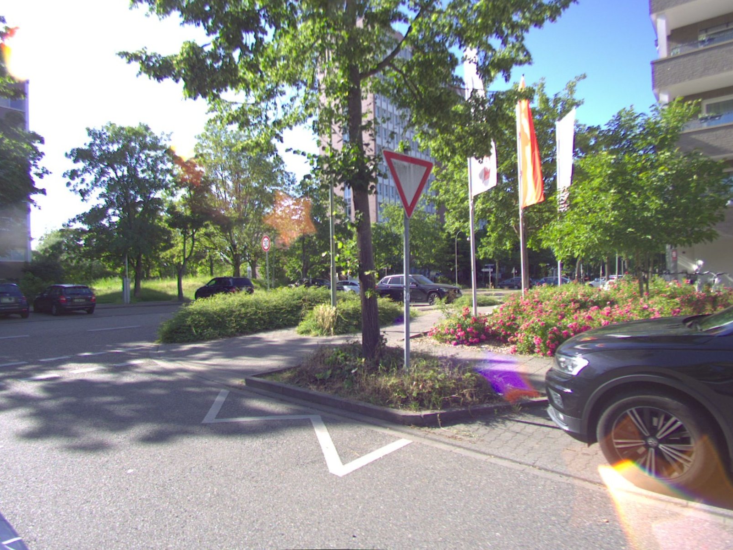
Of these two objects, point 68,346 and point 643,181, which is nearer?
point 643,181

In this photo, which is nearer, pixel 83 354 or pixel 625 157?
pixel 83 354

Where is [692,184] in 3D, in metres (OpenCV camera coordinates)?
(7.60, -2.07, 11.20)

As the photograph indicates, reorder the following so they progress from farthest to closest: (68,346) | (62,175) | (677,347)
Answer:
(62,175), (68,346), (677,347)

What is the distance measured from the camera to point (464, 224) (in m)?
23.0

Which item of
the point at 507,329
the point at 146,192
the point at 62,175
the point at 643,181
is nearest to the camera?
the point at 507,329

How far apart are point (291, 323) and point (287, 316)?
1.23ft

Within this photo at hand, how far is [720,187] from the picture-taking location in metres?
10.1

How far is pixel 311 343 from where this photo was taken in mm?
9629

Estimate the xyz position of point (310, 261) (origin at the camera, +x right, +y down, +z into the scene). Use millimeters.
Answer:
(-5429, -1267, 43550)

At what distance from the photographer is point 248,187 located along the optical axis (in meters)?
35.0

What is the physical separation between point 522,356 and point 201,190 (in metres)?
28.0

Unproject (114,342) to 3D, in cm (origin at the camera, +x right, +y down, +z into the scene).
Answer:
(-632, 165, 1108)

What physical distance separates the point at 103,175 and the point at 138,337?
74.9 feet

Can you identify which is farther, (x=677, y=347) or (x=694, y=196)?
(x=694, y=196)

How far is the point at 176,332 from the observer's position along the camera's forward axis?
10.7m

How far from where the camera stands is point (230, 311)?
39.0ft

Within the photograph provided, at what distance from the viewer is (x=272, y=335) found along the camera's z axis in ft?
36.5

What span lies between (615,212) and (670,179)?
1404 millimetres

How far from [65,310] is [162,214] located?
45.3 ft

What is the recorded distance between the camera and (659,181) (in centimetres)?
978

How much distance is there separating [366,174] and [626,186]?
7618mm

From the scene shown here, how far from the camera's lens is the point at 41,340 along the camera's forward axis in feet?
37.1
